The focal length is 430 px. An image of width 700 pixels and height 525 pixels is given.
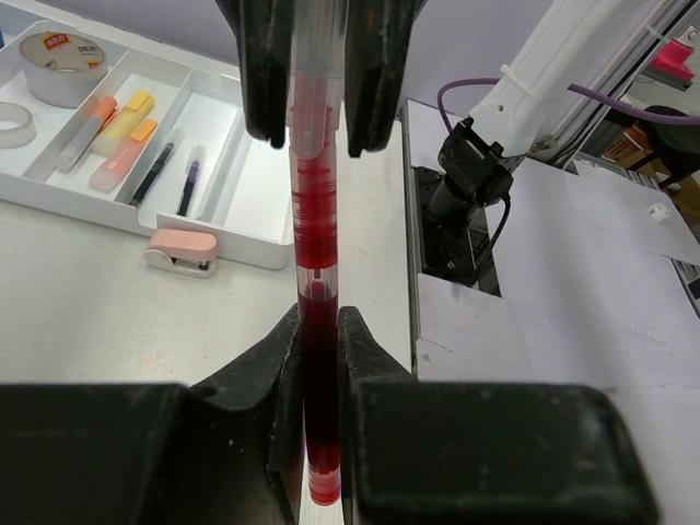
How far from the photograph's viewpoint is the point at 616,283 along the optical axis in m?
0.642

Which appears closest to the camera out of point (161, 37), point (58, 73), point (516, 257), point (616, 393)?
point (58, 73)

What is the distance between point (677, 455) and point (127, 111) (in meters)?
0.744

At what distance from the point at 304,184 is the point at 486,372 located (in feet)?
1.397

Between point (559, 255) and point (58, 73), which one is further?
point (559, 255)

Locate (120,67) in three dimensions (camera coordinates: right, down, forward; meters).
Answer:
(-0.278, -0.251, 0.535)

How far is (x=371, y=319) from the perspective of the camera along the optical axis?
45.3 cm

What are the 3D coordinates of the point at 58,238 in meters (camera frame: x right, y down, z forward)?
(-0.263, -0.026, 0.395)

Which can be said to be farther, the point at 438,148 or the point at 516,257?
the point at 438,148

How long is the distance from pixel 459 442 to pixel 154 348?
0.377 metres

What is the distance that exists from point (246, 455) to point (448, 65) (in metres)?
0.777

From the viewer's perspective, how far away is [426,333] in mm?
463

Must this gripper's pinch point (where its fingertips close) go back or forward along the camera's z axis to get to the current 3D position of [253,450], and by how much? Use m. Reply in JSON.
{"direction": "back", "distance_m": 0.097}

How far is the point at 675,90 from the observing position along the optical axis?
165.0 cm

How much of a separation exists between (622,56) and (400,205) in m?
0.426

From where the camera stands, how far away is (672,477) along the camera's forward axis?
458 millimetres

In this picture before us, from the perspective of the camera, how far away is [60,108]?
0.490 meters

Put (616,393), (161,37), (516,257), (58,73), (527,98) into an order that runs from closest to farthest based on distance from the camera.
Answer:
(527,98), (58,73), (616,393), (516,257), (161,37)

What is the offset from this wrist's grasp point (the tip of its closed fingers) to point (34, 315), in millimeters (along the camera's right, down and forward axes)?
(-247, 23, 199)

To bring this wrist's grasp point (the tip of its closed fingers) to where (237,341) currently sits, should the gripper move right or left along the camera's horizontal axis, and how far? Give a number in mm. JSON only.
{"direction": "left", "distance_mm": 89}

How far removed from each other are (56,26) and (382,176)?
451mm

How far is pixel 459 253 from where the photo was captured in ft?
1.820

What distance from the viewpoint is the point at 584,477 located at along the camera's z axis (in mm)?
30

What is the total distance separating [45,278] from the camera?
0.369 metres

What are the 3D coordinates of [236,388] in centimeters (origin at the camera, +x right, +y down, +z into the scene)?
(-1.9, 2.2, 7.7)

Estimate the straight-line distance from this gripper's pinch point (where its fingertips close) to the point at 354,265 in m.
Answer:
0.346

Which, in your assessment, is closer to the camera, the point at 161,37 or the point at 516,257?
the point at 516,257
